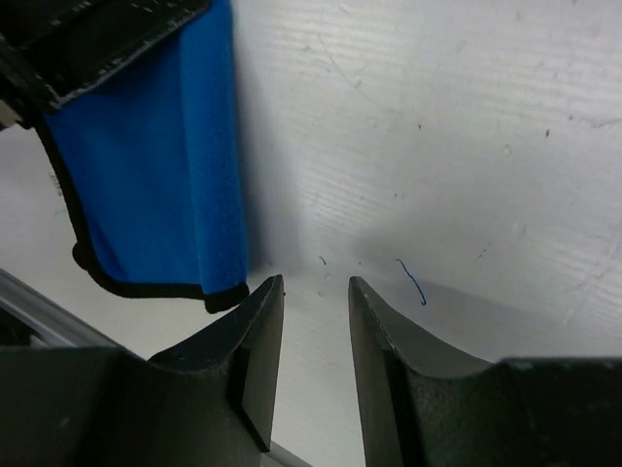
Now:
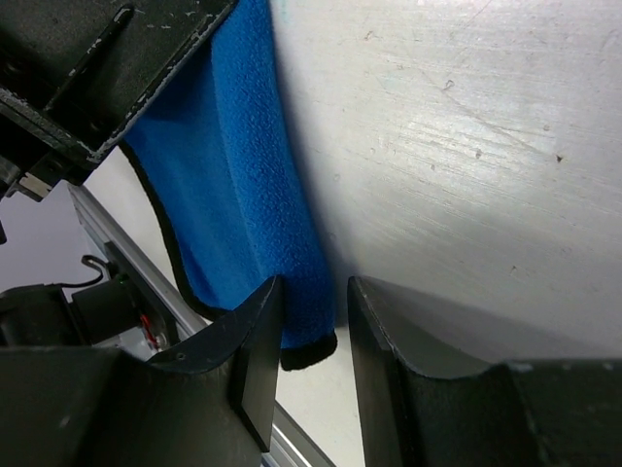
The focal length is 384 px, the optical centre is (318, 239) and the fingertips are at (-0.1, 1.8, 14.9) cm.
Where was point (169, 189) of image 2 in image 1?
[82, 163]
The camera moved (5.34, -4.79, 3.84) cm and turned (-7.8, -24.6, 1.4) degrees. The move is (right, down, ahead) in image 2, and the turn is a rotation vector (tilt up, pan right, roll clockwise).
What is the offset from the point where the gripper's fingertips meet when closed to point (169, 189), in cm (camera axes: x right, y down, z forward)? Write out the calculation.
In image 1: (82, 163)
Lens distortion: small
Corrected for the turn = (82, 163) rotated by (7.8, 24.6, -1.4) degrees = (265, 125)
Disparity in x = 265 − 169 = 96 px
Pixels from centre = 265 − 318 = -53 px
Depth = (focal length × move right − pixels from centre × move ahead) / disparity = (384 × 5.34 − (-53) × 3.84) / 96 = (2050.56 − (-203.52)) / 96 = 2254.08 / 96 = 23.5 cm
Right of the camera = (x − centre x) × depth / focal length = (169 − 318) × 23.5 / 384 = -9.1 cm
Down from the camera = (y − centre y) × depth / focal length = (189 − 239) × 23.5 / 384 = -3.1 cm
Offset = (right, down, depth) − fingertips = (-9.1, -3.1, 23.5) − (-0.1, 1.8, 14.9) = (-9.0, -4.9, 8.6) cm
Between the fingers? no
